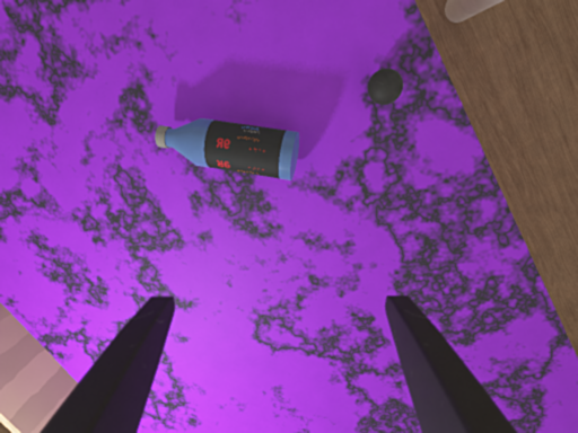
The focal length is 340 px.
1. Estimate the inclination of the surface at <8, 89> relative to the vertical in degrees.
90
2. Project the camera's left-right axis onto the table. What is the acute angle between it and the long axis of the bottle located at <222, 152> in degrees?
6
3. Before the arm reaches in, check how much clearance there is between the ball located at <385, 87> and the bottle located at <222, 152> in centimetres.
10
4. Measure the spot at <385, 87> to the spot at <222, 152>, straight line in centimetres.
21
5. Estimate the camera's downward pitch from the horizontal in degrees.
66
